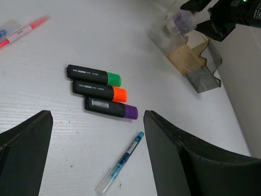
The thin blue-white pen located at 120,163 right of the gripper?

Yes

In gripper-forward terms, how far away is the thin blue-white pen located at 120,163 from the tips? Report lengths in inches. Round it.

~2 inches

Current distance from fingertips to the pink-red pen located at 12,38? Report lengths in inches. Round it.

~9 inches

